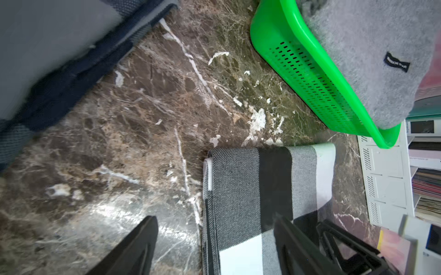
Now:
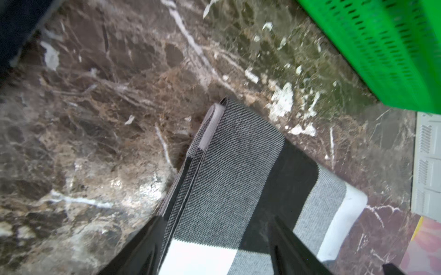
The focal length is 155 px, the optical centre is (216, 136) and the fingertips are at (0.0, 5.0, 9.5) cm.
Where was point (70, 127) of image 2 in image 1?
[122, 122]
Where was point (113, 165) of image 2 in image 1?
[144, 151]
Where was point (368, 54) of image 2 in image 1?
[310, 93]
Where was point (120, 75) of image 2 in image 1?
[156, 93]
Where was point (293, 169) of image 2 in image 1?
[273, 164]
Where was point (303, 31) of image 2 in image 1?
[270, 77]
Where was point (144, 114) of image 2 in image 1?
[168, 119]
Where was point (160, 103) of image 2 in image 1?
[179, 113]
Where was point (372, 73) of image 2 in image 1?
[316, 106]
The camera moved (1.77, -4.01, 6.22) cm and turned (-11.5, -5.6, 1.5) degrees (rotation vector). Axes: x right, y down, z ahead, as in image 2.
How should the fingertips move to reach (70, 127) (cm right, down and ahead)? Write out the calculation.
In image 1: (122, 122)
Lens distortion: small
Without the rotation = (122, 122) rotated by (11.5, 5.6, -1.5) degrees = (138, 94)
Disparity in x = 138 - 70 = 68 px
Pixels from centre = 138 - 216 = -78 px
Depth = (focal length × move right - pixels from centre × move ahead) / disparity = (155 × 1.77 - (-78) × 6.22) / 68 = (274.35 - (-485.16)) / 68 = 759.51 / 68 = 11.2 cm
Right of the camera = (x - centre x) × depth / focal length = (70 - 216) × 11.2 / 155 = -10.5 cm
Down from the camera = (y - centre y) × depth / focal length = (127 - 136) × 11.2 / 155 = -0.7 cm
Offset = (right, down, depth) - fingertips = (-10.5, -0.7, 11.2) - (0.0, 5.0, 9.5) = (-10.5, -5.7, 1.7) cm
Would closing now pinch that exact spot? no
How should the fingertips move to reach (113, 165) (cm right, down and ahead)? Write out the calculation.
In image 1: (144, 151)
Lens distortion: small
Without the rotation = (144, 151) rotated by (11.5, 5.6, -1.5) degrees = (162, 121)
Disparity in x = 162 - 113 = 49 px
Pixels from centre = 162 - 216 = -54 px
Depth = (focal length × move right - pixels from centre × move ahead) / disparity = (155 × 1.77 - (-54) × 6.22) / 49 = (274.35 - (-335.88)) / 49 = 610.23 / 49 = 12.5 cm
Right of the camera = (x - centre x) × depth / focal length = (113 - 216) × 12.5 / 155 = -8.3 cm
Down from the camera = (y - centre y) × depth / focal length = (165 - 136) × 12.5 / 155 = 2.3 cm
Offset = (right, down, depth) - fingertips = (-8.3, 2.3, 12.5) - (0.0, 5.0, 9.5) = (-8.3, -2.7, 3.0) cm
Would closing now pinch that exact spot? no
